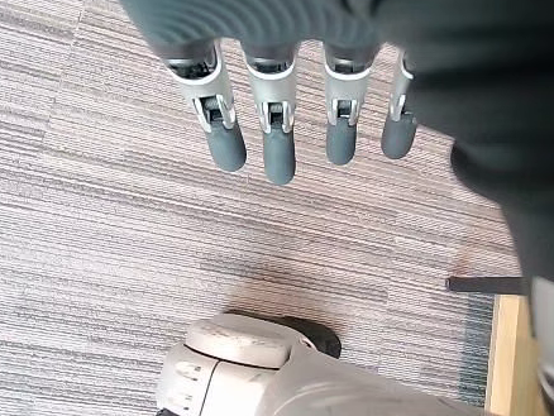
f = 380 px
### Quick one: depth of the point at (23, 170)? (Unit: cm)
The point at (23, 170) sits about 54.6 cm away.

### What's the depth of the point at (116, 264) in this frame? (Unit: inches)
About 21.3 in from the camera.

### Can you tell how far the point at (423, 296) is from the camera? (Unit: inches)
I'd say 22.9 in.

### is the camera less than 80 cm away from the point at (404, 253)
yes

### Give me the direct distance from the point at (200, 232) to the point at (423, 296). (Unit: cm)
Somewhere around 35.6 cm.

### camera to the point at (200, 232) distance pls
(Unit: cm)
Around 56.0 cm.

